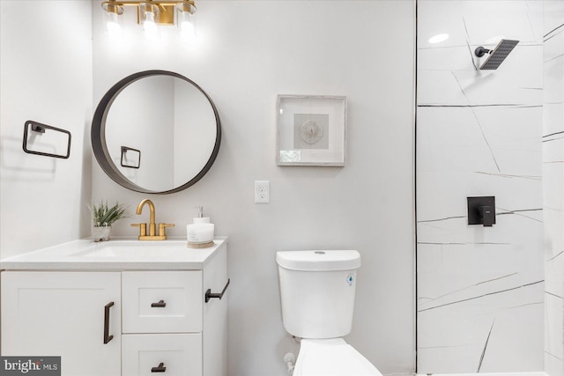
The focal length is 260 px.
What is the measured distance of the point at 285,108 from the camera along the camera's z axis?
4.29ft

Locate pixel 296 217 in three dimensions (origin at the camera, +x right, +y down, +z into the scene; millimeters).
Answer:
(74, 151, 1322)

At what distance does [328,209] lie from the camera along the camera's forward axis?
133 cm

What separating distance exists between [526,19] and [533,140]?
623 mm

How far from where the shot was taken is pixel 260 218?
1.32 meters

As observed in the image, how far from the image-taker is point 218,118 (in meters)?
1.26

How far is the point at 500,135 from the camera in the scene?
1345 mm

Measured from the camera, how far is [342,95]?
133 cm

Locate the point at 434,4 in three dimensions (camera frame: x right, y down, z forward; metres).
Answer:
(0.78, -0.94, 1.34)

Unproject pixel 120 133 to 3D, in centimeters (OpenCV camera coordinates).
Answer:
(-79, -27, 127)

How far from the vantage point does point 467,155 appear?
52.9 inches

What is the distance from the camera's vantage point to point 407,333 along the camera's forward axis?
1332mm

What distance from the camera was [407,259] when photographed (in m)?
1.34

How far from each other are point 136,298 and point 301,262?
25.2 inches

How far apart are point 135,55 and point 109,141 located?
443mm

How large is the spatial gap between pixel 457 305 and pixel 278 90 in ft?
4.70

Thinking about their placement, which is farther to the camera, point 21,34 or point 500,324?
point 500,324

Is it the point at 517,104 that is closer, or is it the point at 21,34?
the point at 21,34

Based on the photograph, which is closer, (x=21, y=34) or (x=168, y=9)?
(x=21, y=34)

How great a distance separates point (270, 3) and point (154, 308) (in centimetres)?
145

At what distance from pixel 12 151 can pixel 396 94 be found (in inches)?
64.5
